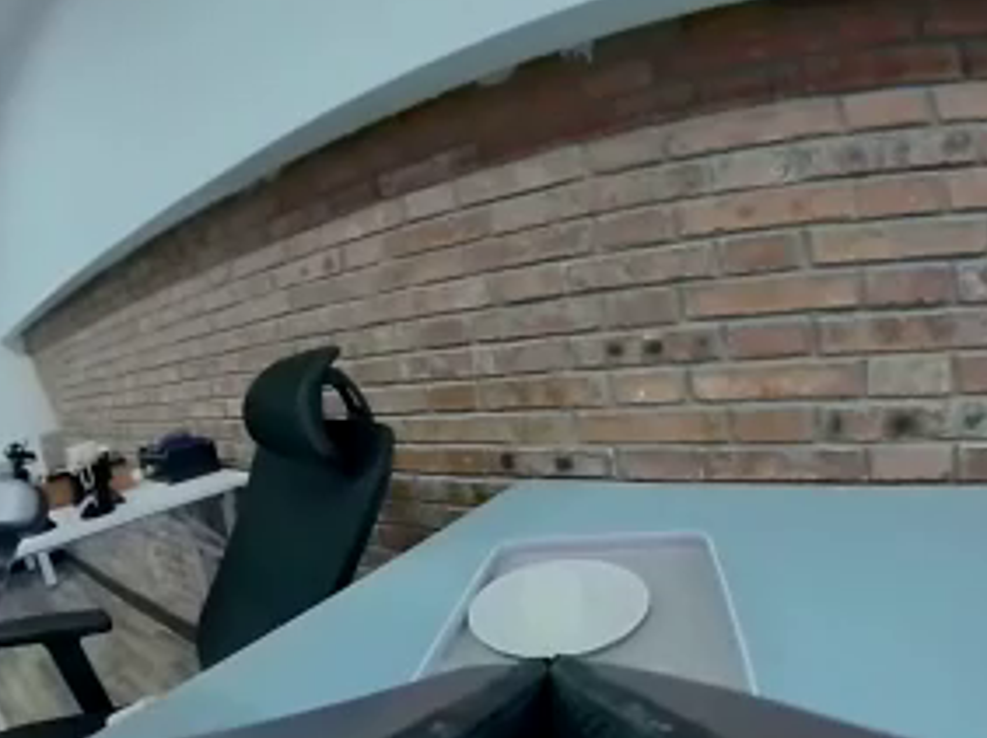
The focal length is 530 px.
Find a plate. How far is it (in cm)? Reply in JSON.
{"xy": [554, 606], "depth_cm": 44.6}
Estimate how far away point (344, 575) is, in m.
0.621
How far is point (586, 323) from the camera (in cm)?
81.4
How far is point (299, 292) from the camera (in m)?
1.098
